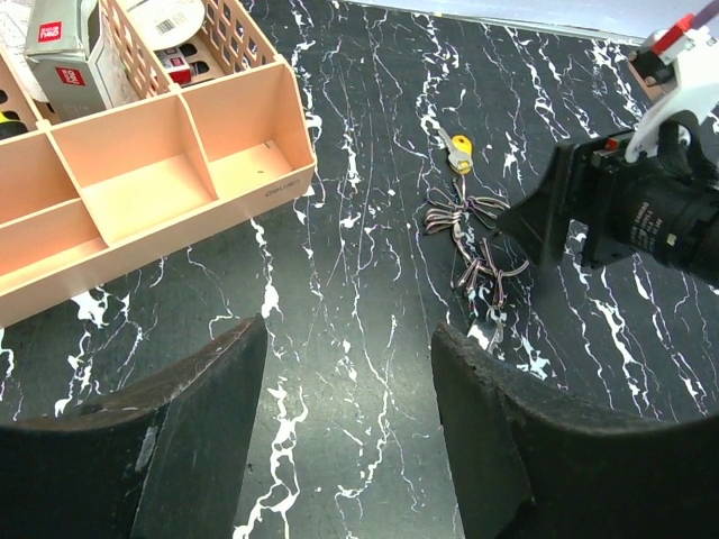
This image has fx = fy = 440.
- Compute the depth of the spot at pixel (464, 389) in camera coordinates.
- It's roughly 104 mm from the lens.
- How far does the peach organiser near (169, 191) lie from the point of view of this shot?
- About 323 mm from the camera.
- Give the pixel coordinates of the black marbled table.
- (371, 281)
